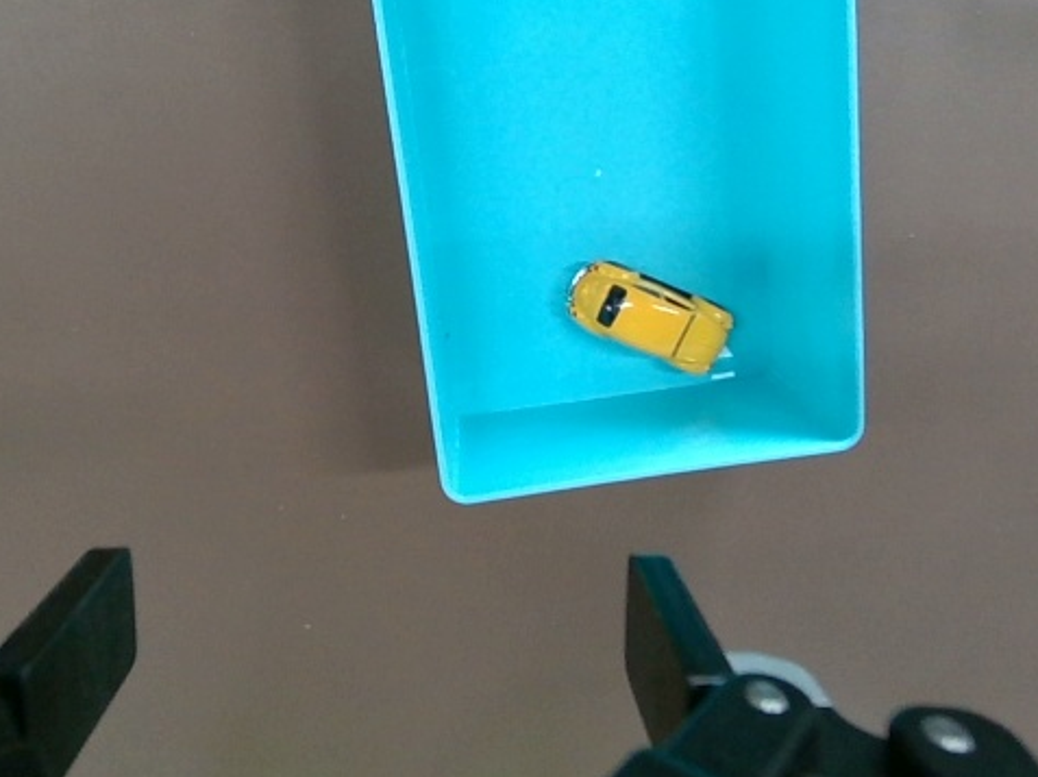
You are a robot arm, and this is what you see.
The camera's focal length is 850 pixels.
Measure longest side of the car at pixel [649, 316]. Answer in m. about 0.10 metres
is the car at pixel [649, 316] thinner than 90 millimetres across yes
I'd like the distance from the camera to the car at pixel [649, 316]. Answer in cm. about 52 centimetres
